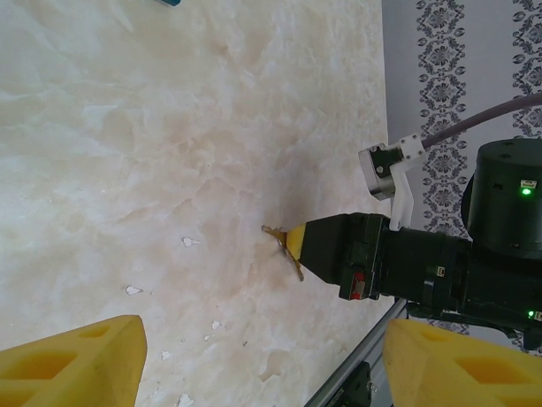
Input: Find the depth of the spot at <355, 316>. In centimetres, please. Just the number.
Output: 48.6
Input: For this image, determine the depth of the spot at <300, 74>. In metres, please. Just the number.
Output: 0.369
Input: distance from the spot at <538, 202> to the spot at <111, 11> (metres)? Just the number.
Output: 0.269
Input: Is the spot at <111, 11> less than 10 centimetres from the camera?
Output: No
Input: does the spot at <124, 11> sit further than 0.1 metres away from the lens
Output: Yes
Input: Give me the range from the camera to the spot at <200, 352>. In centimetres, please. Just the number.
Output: 25.8
